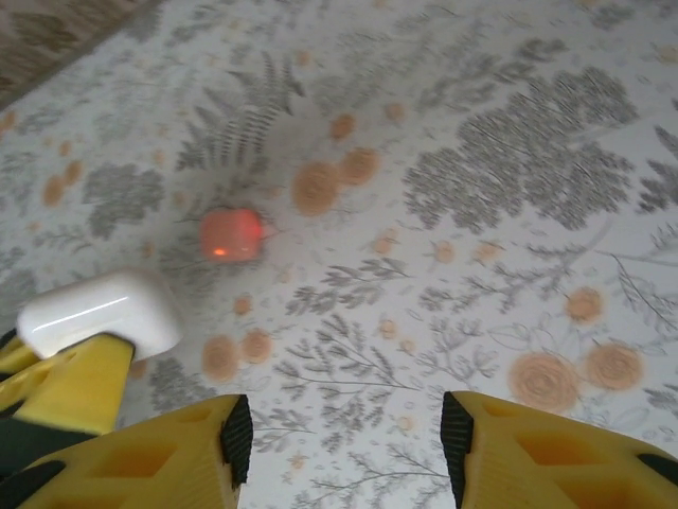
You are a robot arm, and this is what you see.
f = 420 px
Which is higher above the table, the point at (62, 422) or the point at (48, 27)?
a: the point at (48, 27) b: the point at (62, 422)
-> b
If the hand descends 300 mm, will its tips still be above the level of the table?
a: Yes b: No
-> b
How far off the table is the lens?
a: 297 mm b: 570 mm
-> a
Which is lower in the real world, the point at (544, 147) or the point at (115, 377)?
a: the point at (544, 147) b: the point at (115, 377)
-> a
